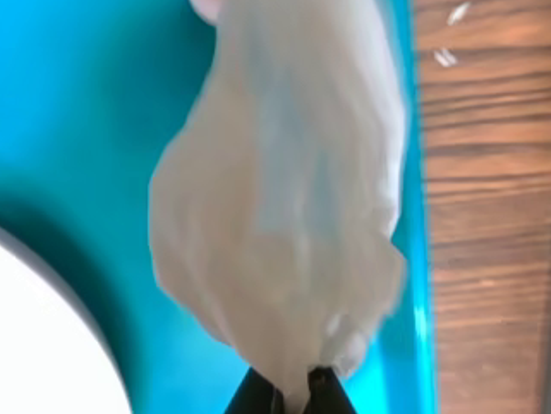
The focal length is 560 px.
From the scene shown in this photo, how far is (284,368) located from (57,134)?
111 mm

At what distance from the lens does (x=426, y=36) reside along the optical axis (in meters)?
0.160

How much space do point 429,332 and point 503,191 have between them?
2.06 inches

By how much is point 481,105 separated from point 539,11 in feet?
0.103

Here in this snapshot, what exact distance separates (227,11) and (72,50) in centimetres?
4.6

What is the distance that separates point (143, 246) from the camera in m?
0.179

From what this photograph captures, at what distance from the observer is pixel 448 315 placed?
0.656 ft

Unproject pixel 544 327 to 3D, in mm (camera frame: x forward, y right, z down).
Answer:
(203, 99, 44)

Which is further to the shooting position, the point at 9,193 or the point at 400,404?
the point at 400,404

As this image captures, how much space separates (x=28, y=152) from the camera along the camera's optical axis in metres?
0.165

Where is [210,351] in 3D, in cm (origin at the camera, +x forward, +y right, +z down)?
(19.7, -2.3, 5.0)

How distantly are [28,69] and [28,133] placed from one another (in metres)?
0.019

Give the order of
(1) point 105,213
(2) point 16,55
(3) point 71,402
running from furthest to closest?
(3) point 71,402
(1) point 105,213
(2) point 16,55

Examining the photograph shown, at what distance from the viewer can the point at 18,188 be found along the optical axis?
6.68 inches

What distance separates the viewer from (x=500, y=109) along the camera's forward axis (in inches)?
6.67

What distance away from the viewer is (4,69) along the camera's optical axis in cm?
15.5

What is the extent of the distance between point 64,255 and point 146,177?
0.038 m

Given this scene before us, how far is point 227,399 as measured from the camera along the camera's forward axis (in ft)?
0.676

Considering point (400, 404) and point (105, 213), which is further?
point (400, 404)

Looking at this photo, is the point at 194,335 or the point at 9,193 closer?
the point at 9,193

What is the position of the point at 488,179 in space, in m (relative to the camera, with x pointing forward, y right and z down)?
(0.179, 0.069, -0.009)

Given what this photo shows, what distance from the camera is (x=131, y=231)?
0.177 meters

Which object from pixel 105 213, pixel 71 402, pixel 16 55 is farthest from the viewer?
pixel 71 402
